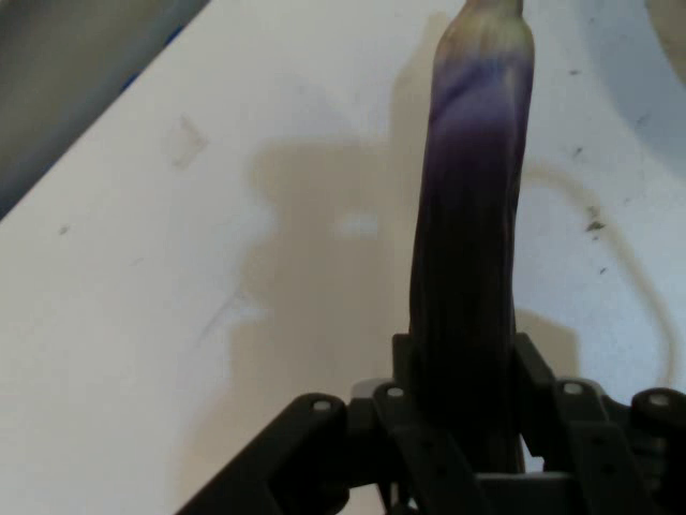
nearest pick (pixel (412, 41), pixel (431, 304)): Pixel (431, 304)
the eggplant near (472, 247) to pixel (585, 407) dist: 1.9 inches
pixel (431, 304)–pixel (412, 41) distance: 6.1 inches
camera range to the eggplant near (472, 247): 6.3 inches
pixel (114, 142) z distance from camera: 11.9 inches
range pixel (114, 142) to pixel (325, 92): 4.0 inches
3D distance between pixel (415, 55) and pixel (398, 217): 2.7 inches
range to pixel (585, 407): 5.0 inches
